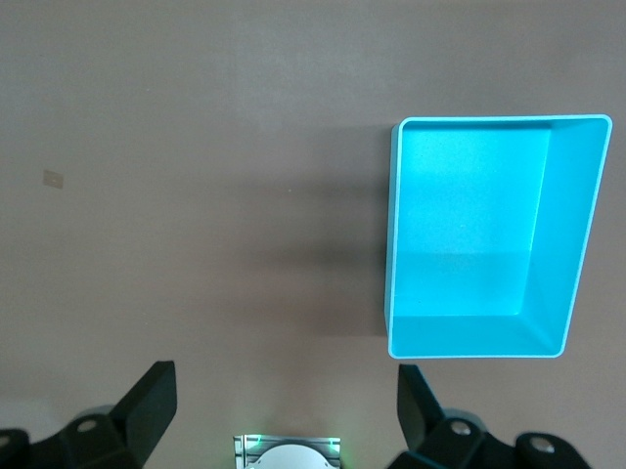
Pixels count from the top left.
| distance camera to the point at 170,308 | 62.0 cm |
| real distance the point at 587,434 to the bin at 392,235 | 56.2 cm |
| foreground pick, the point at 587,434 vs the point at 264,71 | The point at 264,71 |
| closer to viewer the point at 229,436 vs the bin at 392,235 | The bin at 392,235 |
